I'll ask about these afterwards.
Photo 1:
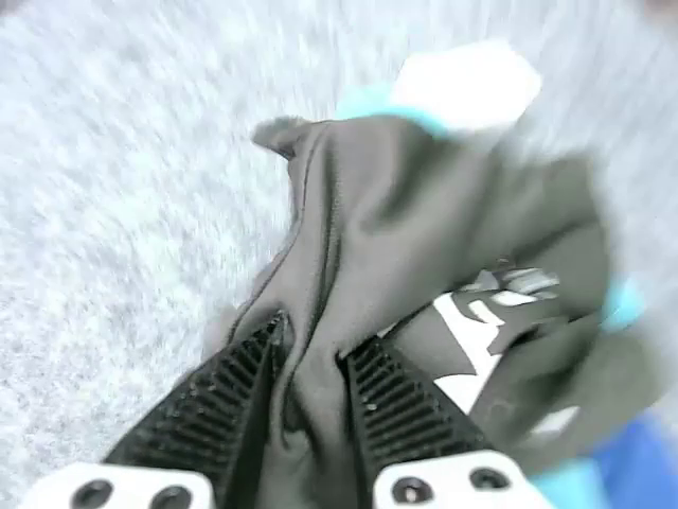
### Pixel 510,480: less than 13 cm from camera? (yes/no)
Yes.

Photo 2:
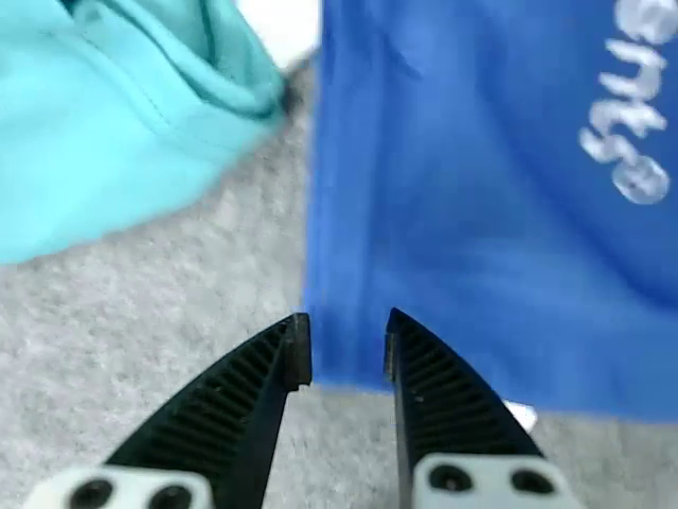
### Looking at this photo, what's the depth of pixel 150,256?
16.3 cm.

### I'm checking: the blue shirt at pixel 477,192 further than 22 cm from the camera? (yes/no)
No.

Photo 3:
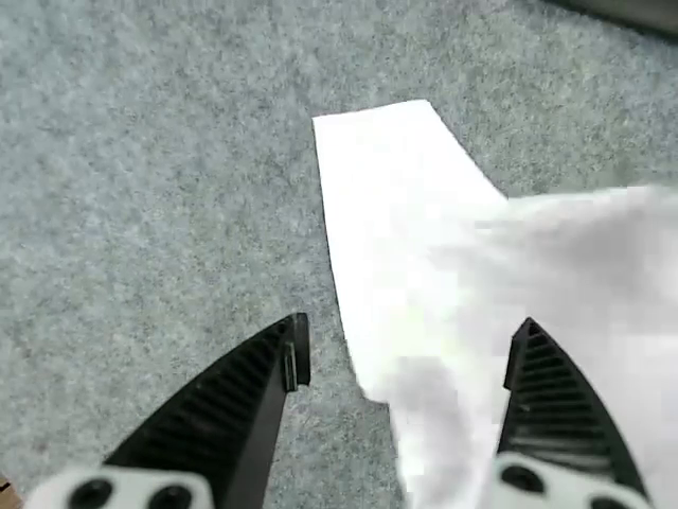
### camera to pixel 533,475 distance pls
7.4 cm.

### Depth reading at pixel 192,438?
8.6 cm.

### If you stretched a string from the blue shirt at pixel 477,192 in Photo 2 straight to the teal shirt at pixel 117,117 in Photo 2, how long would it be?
10.2 cm.

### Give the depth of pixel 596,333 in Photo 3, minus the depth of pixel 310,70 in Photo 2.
5.0 cm.

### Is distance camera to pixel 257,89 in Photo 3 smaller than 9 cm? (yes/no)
No.

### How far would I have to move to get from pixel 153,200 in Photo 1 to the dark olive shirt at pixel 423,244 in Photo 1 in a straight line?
18.8 cm.

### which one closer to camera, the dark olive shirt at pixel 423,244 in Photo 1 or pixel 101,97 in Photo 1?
The dark olive shirt at pixel 423,244 in Photo 1.

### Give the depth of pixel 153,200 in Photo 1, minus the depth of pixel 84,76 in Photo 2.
15.1 cm.

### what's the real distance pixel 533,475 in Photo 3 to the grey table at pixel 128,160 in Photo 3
15.9 cm.

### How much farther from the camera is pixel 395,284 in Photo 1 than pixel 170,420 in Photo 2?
3.1 cm.

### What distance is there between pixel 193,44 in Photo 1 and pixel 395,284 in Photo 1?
23.4 cm.

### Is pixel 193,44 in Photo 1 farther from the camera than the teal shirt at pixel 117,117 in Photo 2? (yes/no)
Yes.

